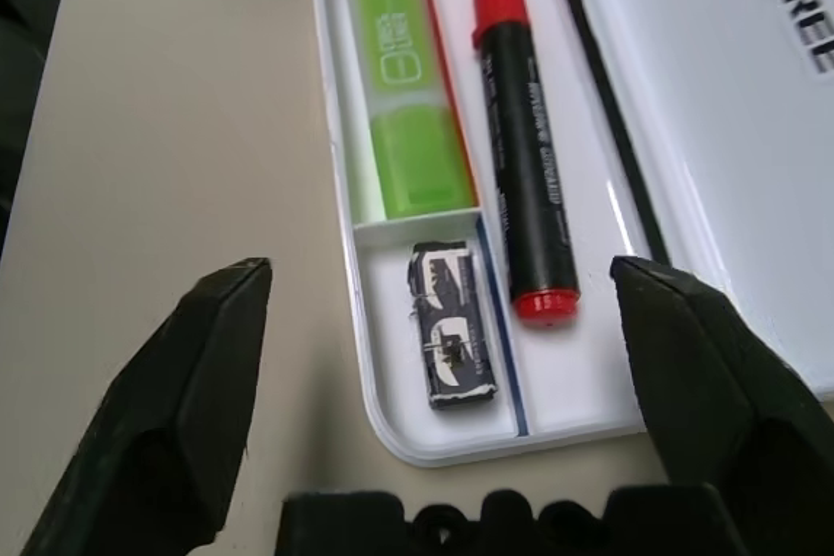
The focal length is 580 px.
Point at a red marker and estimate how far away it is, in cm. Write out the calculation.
Location: (542, 268)
Edge pixels: (493, 144), (550, 136)
Span in the image = √((550 − 493)² + (144 − 136)²) = 58 px
Actual span ≈ 1.6 cm
Distance = focal length × actual span ÷ span in the image = 580 × 1.6 ÷ 58 = 16.0 cm
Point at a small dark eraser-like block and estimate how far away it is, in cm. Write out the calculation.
Location: (441, 278)
Edge pixels: (437, 242), (464, 402)
Span in the image = √((464 − 437)² + (402 − 242)²) = 162 px
Actual span ≈ 4.2 cm
Distance = focal length × actual span ÷ span in the image = 580 × 4.2 ÷ 162 = 15.0 cm
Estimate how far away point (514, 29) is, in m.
0.18
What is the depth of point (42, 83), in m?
0.19
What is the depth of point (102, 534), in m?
0.06
